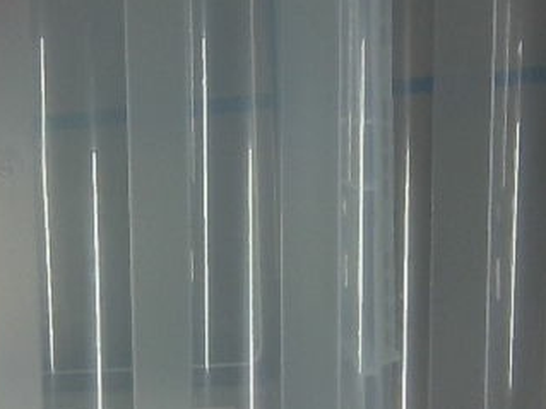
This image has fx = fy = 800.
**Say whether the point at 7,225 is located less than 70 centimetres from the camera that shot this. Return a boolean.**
True

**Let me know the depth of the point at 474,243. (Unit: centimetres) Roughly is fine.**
~33 centimetres

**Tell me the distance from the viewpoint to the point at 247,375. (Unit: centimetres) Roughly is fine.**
~33 centimetres

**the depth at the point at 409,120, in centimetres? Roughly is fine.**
~32 centimetres

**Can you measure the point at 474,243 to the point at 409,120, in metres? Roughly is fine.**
~0.06 metres

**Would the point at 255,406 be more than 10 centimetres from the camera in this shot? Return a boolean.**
True

